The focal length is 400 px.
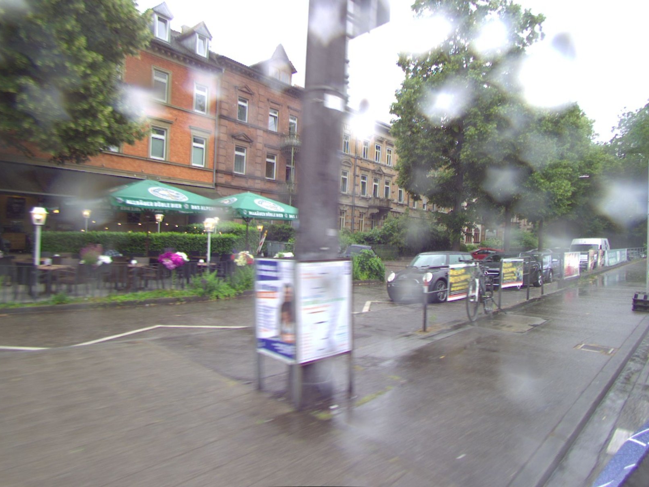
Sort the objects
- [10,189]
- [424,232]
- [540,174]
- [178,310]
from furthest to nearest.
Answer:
1. [424,232]
2. [540,174]
3. [10,189]
4. [178,310]

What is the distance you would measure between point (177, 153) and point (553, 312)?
915 inches

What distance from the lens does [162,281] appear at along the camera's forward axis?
13434 mm

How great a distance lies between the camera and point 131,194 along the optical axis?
11.3m

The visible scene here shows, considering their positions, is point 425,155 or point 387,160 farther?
point 387,160

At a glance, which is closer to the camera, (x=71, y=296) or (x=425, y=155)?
(x=71, y=296)

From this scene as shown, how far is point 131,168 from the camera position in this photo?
23280 millimetres

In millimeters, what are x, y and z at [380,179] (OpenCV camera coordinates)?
(5840, -6453, 42104)

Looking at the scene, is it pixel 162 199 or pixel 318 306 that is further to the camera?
pixel 162 199

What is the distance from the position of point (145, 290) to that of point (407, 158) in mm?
20113

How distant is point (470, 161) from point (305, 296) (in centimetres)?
1774

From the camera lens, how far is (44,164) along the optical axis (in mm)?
19828

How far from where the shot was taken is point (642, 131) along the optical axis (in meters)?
41.5

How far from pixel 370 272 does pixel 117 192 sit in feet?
34.2

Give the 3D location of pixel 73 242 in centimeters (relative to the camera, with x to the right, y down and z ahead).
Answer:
(-943, -2, 1499)

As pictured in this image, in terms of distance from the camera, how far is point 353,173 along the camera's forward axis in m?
38.9

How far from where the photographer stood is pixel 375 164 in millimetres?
41346

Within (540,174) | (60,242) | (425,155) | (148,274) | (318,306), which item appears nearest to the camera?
(318,306)

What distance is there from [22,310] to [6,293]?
1726mm

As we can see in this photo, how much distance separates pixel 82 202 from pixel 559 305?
13.0 metres

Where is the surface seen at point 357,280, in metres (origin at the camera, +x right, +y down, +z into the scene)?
(1.33, 1.45, 16.43)

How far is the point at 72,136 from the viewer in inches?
474

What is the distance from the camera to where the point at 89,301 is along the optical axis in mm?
9469
